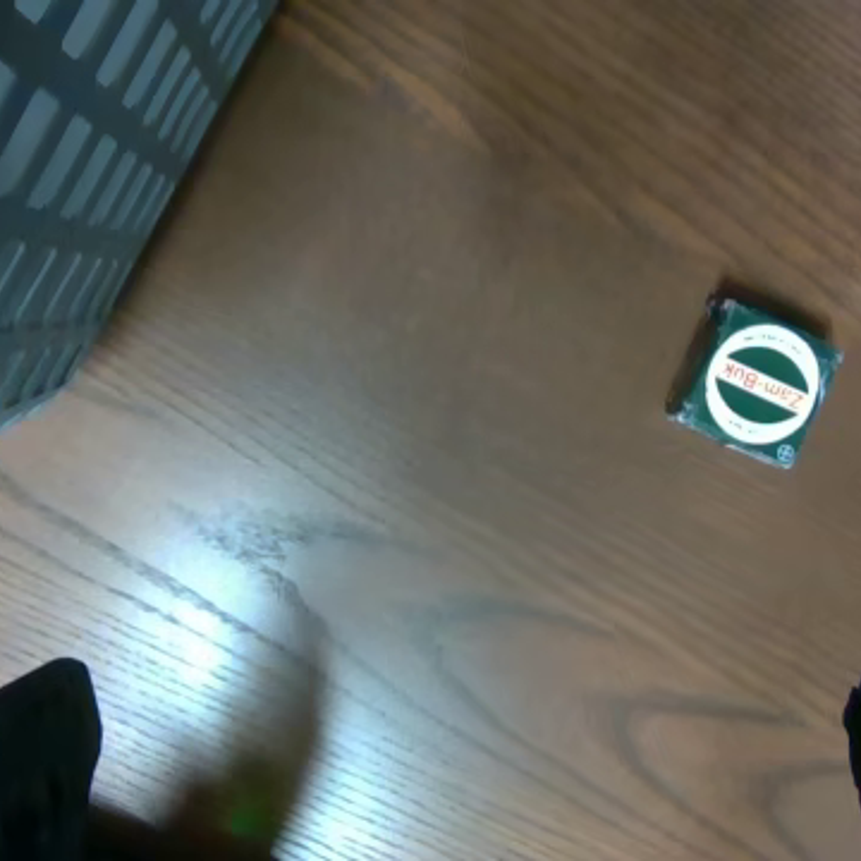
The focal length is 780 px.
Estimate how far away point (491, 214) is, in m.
0.37
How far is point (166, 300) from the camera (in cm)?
36.1
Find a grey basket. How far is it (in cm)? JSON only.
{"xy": [8, 127], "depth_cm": 17.3}
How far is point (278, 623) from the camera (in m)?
0.38
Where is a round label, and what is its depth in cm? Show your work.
Location: (761, 374)
Edge pixels: (762, 326), (762, 443)
Size in pixels = 443 - 326 = 117 px
True size ≈ 5.5 cm
Distance = focal length * true size / size in pixels = 780 * 5.5 / 117 = 36.7 cm
